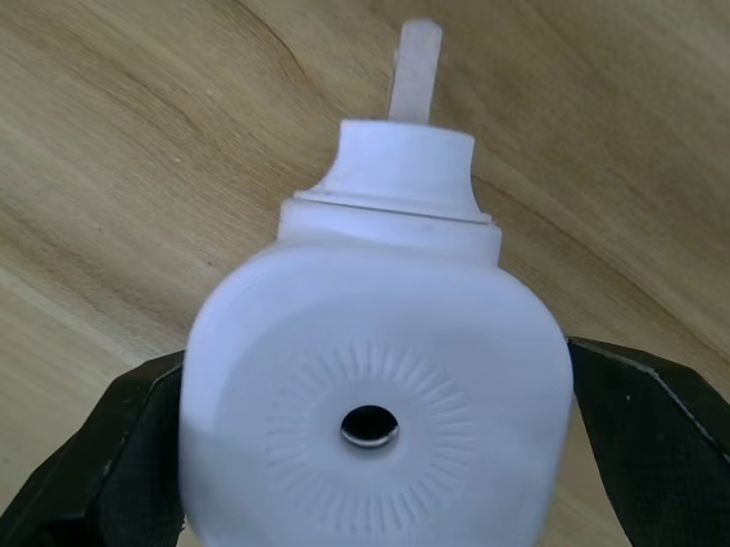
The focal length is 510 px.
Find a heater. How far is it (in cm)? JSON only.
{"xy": [373, 437], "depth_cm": 7.8}
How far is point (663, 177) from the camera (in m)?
0.108
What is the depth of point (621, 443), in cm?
8.0
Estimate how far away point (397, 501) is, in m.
0.077
